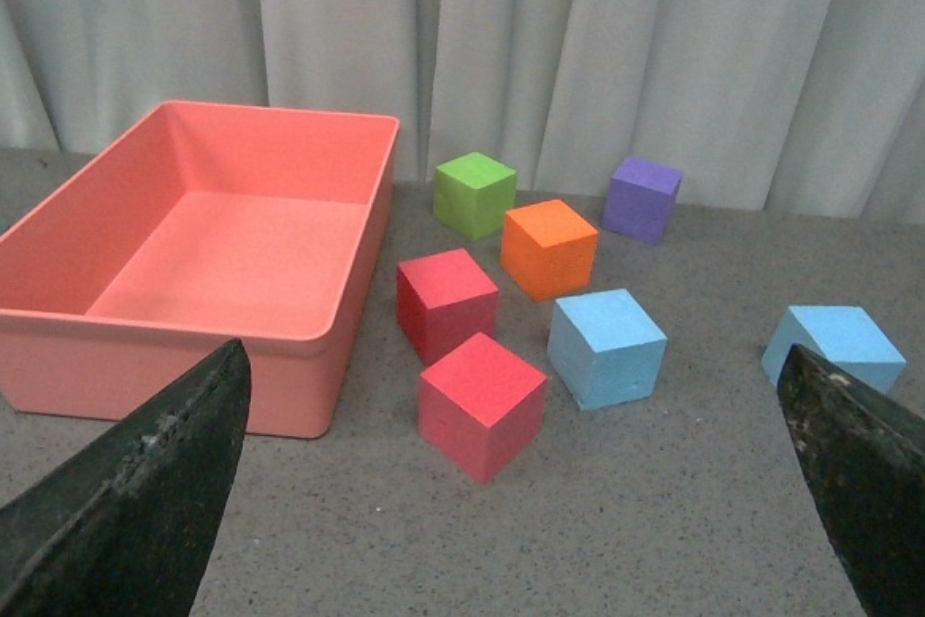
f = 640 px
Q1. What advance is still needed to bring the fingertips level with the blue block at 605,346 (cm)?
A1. approximately 26.1 cm

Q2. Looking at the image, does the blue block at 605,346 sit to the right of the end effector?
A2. yes

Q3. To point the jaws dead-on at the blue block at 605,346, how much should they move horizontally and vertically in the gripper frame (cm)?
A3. right by 9.5 cm, then down by 20.6 cm

